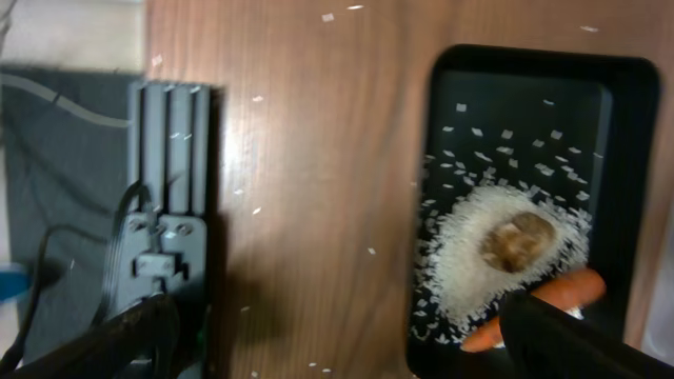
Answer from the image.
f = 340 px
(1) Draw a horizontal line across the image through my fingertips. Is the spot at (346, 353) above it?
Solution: No.
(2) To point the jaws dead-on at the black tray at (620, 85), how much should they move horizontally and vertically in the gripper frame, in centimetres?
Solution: I'd say 24.0 cm to the right and 2.5 cm up.
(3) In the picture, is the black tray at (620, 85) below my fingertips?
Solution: No.
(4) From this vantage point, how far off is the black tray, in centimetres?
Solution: It's 28.9 cm away.
